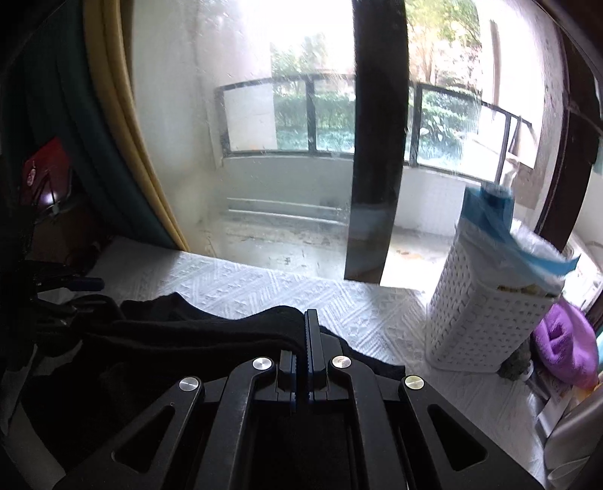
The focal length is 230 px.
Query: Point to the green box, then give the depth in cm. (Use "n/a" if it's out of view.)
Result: n/a
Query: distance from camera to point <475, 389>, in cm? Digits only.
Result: 15.3
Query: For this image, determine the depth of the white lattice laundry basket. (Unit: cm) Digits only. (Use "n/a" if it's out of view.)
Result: 13.3
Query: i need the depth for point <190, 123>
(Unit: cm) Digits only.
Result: 28.7
